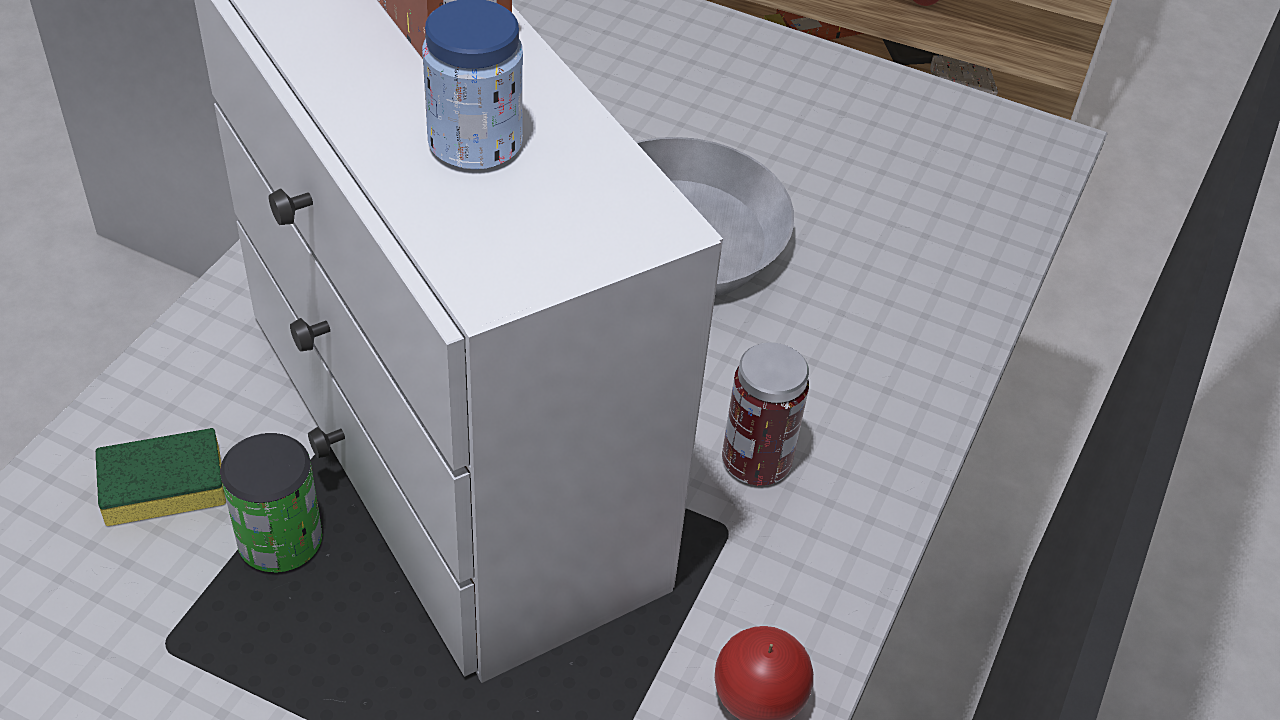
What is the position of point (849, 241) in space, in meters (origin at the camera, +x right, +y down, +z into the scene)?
(0.232, -0.131, 1.624)

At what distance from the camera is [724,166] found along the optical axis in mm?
1656

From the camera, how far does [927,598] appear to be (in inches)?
92.01

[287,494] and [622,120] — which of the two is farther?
[622,120]

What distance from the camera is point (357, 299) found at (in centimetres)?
108.1

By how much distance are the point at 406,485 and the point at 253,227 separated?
32.3 centimetres

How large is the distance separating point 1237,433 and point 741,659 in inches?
68.82

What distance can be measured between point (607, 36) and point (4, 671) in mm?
1049

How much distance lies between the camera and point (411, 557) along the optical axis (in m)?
1.233

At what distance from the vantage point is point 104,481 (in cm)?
130.3

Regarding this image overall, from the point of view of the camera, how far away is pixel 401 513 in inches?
47.51

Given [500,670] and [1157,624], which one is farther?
[1157,624]

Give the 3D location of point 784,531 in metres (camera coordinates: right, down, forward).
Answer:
(0.133, 0.158, 1.350)

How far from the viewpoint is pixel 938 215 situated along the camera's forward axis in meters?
1.663

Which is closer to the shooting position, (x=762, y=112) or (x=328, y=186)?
(x=328, y=186)

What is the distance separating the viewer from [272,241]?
4.179 feet

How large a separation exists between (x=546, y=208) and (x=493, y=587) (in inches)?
12.27

